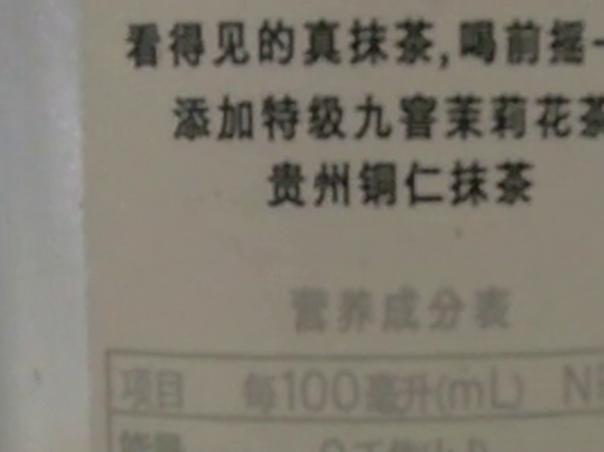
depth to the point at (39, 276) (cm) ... 6.0
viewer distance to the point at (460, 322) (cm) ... 5.5
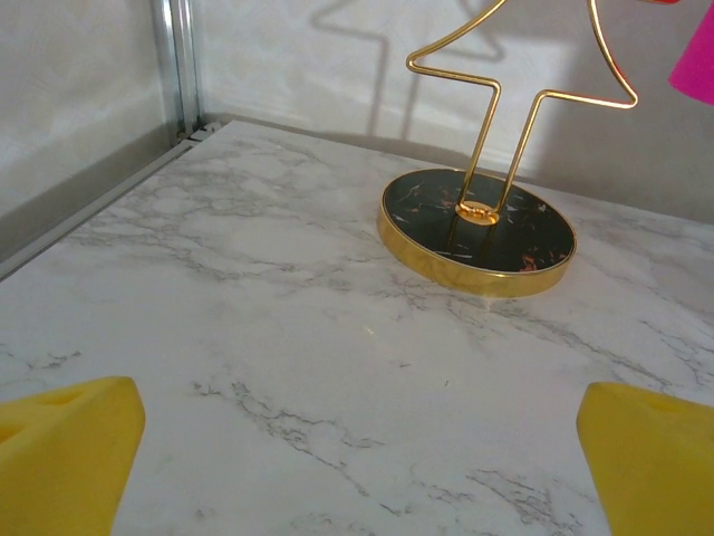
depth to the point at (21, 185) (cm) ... 34.0
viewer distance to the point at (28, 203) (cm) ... 35.0
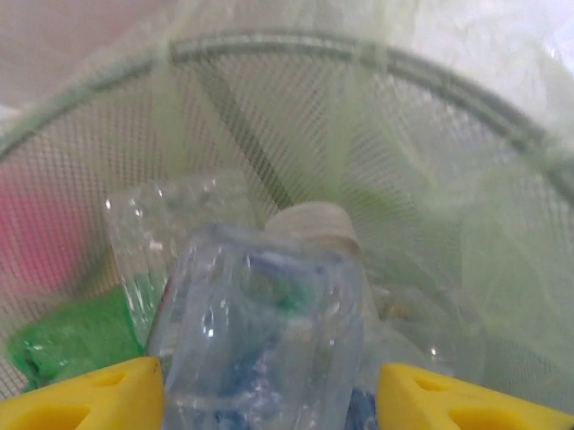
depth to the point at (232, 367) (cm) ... 12.1
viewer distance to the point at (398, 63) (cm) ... 12.4
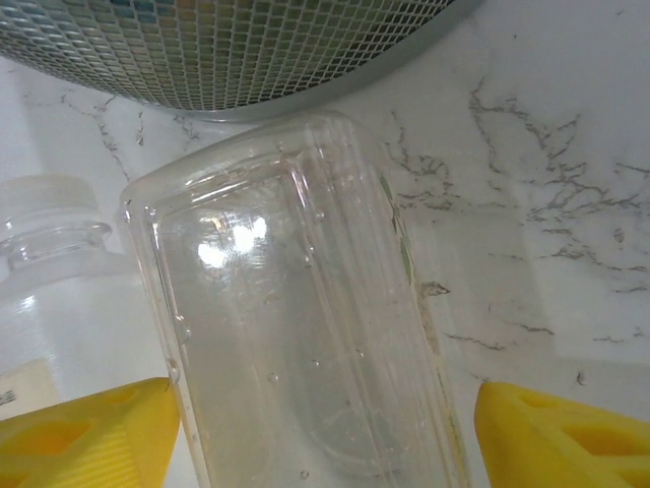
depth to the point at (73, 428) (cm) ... 7.1
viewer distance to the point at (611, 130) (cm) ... 10.7
